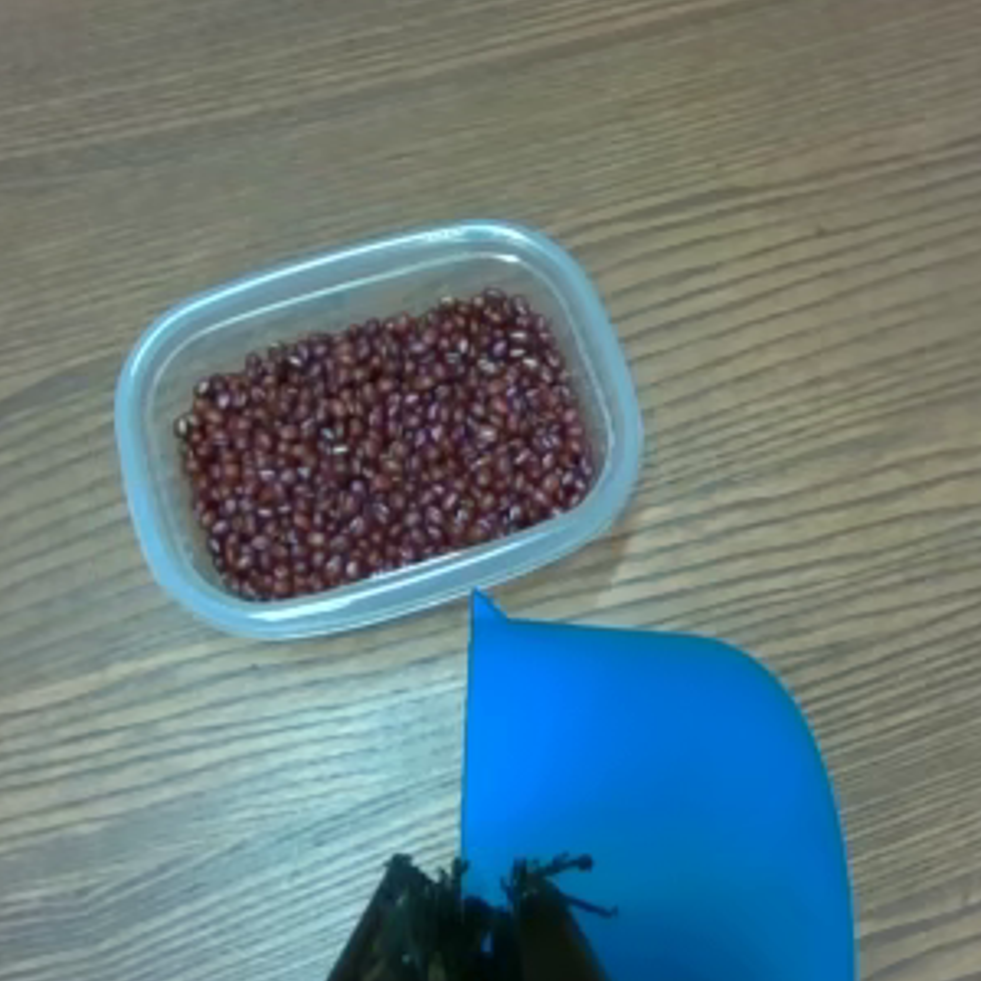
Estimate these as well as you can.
[request] Tell me how wide the bowl seen at x=380, y=279 is. Report lengths in millimetres. Tell me briefly.
[reply] Width-wise, the bowl seen at x=380, y=279 comes in at 162 millimeters.
[request] The bowl seen at x=380, y=279 — depth? Report lengths in millimetres. Use a full sentence.
[reply] The camera depth at the bowl seen at x=380, y=279 is 356 millimeters.
